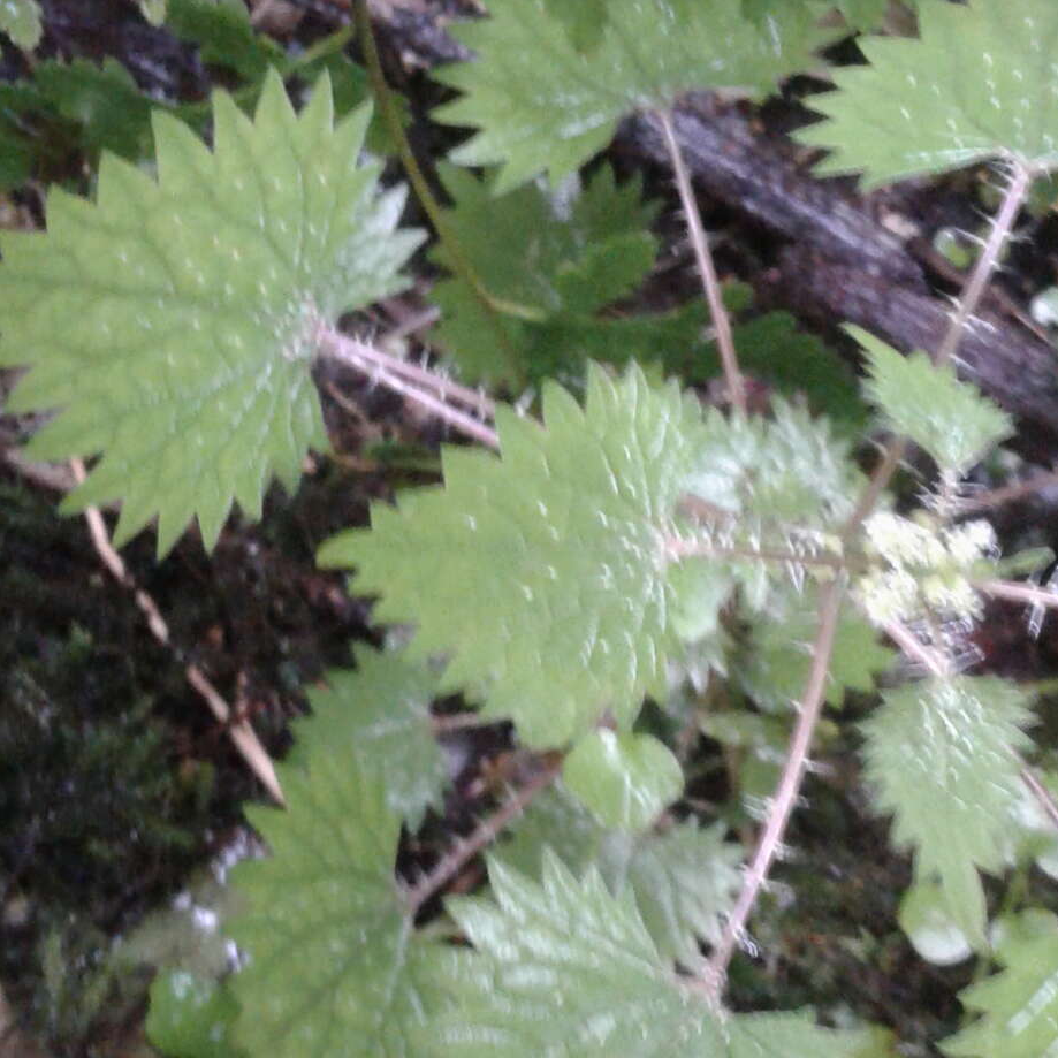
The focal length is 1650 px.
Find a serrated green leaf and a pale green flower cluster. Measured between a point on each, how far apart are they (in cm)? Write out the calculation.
Serrated green leaf: pixel (196, 309), depth ≈ 28.3 cm
Pale green flower cluster: pixel (922, 570), depth ≈ 29.0 cm
Offset across the image ≈ 13.3 cm
Depth offset = 29.0 − 28.3 = 0.7 cm
Total distance = √(offset across the image² + depth offset²) = √(13.3² + 0.7²) = 13.3 cm
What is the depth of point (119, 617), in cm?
36.9
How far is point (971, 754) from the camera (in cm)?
28.8
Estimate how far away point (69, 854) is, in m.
0.35
